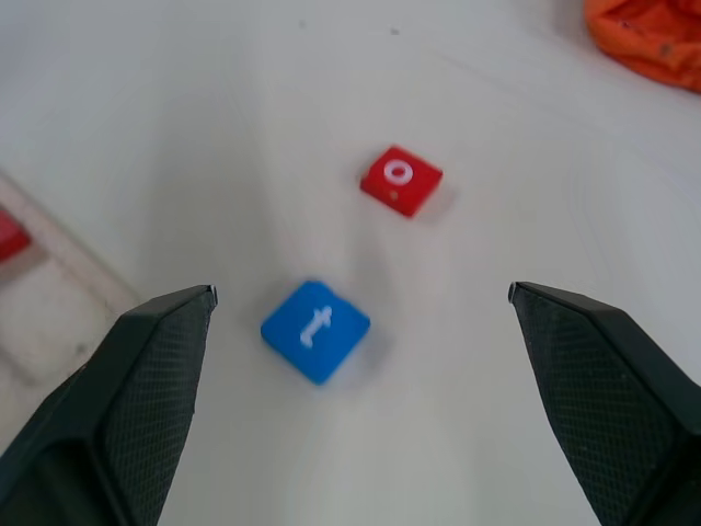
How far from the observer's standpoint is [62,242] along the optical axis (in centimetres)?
18.7

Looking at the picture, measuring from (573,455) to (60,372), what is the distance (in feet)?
0.55

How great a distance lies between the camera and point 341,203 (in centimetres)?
21.1

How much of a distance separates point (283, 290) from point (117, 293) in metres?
0.07

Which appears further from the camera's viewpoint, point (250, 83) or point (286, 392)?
point (250, 83)

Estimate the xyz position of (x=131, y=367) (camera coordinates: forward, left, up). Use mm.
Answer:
(63, 31, -15)

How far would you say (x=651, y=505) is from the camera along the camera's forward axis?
60 millimetres

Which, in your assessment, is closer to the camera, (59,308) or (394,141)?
(59,308)

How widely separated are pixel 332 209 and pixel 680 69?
26.4cm

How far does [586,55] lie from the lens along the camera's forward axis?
0.30m

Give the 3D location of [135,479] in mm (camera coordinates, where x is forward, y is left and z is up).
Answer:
(63, 31, -32)

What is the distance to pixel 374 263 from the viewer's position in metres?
0.19

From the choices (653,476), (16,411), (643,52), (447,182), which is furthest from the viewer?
(643,52)

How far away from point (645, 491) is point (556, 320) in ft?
0.10

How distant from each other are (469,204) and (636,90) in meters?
0.17

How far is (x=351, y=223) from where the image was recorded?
20.4 centimetres

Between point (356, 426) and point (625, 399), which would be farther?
point (356, 426)

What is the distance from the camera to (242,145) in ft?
0.76

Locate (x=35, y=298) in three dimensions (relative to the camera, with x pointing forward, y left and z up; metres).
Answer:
(0.172, 0.125, -0.015)

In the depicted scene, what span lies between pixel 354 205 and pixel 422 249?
4.0 centimetres

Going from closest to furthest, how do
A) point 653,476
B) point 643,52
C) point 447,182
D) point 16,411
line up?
point 653,476, point 16,411, point 447,182, point 643,52

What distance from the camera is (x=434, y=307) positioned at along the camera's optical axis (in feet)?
0.60

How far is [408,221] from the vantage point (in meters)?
0.21
